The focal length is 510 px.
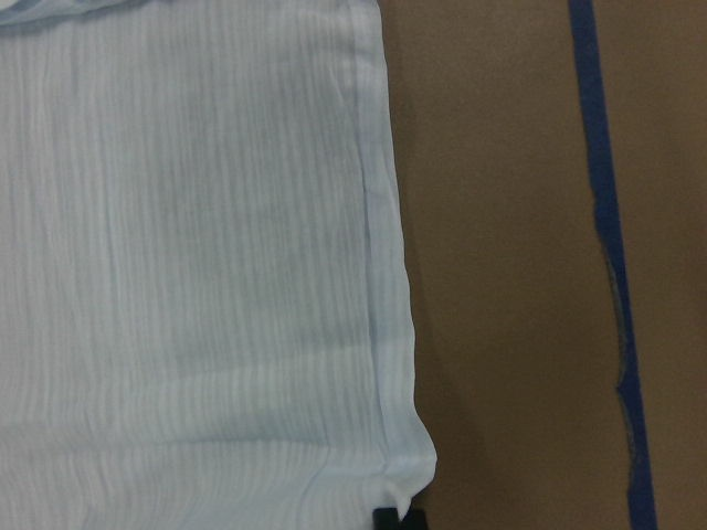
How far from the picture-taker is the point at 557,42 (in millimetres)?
213

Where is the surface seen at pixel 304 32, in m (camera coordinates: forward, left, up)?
(0.223, 0.022, 0.101)

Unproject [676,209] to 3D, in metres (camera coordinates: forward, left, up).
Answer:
(0.203, -0.128, 0.022)

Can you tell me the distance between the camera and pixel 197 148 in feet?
0.753

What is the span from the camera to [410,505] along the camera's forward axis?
0.687 ft

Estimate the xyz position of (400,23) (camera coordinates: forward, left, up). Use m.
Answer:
(0.222, -0.020, 0.104)

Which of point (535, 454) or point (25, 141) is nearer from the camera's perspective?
point (535, 454)

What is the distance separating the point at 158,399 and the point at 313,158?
0.126m

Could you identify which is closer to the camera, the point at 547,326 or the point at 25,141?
the point at 547,326

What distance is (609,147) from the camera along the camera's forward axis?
0.681 ft

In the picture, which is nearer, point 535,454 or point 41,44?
point 535,454

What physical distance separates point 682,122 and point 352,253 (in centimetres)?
14.3

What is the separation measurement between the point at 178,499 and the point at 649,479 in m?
0.194

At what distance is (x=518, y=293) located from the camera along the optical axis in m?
0.209

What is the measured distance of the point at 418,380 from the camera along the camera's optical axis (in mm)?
212

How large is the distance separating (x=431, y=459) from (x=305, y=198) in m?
0.119

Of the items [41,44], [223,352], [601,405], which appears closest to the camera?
[601,405]

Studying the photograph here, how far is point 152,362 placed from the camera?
0.226m

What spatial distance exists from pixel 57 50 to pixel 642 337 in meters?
0.289

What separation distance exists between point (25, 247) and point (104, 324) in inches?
2.13

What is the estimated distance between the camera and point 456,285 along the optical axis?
0.212 meters

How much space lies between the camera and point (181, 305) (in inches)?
8.92

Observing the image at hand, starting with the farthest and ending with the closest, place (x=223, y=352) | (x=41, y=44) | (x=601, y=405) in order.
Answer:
1. (x=41, y=44)
2. (x=223, y=352)
3. (x=601, y=405)
